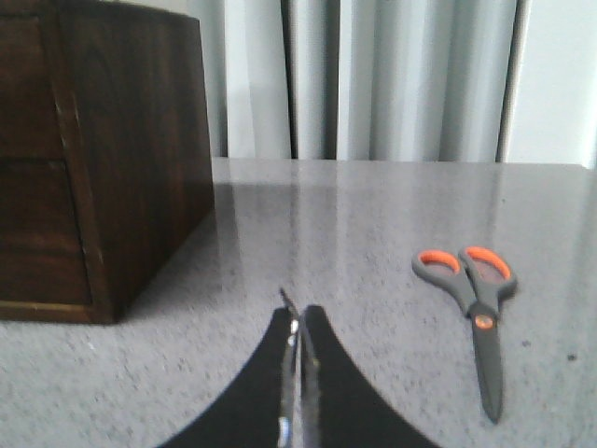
Input: How far is the scissors from the closed-fingertip point along each camera axis (x right, y up, z backward)? Report x, y, z in cm, measured from the fingertips.
Output: (13.0, -2.8, -22.4)
